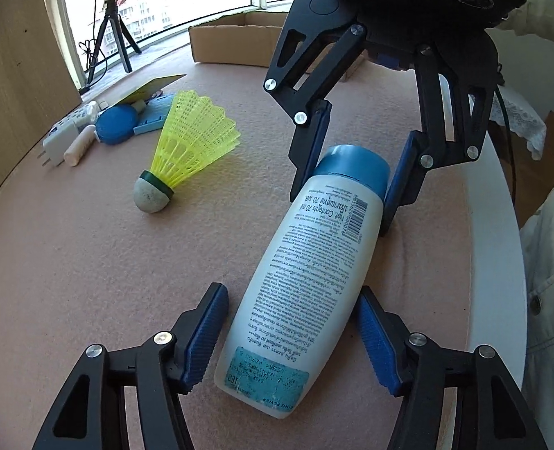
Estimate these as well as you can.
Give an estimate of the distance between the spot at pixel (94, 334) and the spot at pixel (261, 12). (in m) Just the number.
0.554
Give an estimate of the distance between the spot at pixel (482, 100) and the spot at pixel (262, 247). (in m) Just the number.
0.148
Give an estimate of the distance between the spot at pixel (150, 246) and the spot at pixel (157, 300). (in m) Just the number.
0.040
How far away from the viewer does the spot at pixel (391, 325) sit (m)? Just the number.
0.085
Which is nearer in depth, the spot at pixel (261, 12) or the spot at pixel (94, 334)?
spot at pixel (94, 334)
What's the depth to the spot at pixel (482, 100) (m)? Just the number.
0.079
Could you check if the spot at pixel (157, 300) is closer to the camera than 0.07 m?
No
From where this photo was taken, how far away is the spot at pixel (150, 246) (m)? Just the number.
0.154
